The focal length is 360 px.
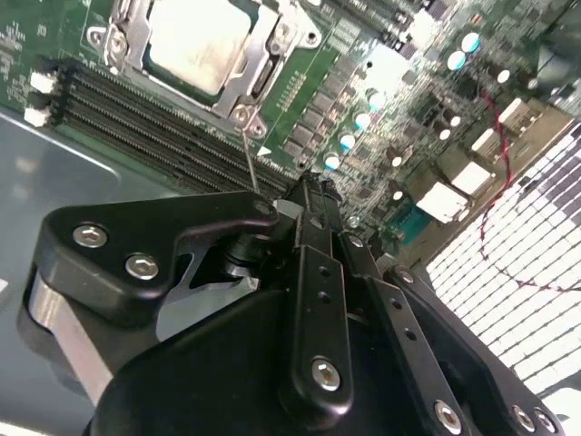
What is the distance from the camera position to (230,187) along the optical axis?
0.732 ft

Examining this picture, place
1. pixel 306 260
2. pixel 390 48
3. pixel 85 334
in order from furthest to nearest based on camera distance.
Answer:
1. pixel 390 48
2. pixel 306 260
3. pixel 85 334

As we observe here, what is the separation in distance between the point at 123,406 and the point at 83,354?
0.021m

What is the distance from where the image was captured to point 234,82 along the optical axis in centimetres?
18.3

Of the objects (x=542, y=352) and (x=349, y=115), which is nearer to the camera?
(x=542, y=352)

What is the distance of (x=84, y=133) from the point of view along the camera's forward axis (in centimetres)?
20.7

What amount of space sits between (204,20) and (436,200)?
146 millimetres

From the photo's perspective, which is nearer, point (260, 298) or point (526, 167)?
point (260, 298)

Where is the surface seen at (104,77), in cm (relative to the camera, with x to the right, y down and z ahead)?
(-9.8, -7.4, 19.1)

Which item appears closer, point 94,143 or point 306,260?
point 306,260

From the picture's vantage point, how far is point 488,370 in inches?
3.40

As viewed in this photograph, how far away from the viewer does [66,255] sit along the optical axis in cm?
6.4

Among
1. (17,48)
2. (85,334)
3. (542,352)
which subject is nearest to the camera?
(85,334)

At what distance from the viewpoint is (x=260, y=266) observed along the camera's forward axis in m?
0.112

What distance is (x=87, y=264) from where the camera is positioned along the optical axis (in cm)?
6.4

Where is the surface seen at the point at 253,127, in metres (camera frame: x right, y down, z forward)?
(-0.020, -0.050, 0.202)

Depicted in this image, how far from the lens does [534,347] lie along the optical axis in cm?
13.0

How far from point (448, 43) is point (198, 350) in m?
0.182

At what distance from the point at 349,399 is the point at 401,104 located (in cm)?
16.8

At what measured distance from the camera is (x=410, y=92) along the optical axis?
0.189 metres

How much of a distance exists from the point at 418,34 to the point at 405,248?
0.403 feet

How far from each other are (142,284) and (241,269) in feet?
0.146

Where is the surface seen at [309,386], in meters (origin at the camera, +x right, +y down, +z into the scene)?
(0.003, 0.028, 0.059)
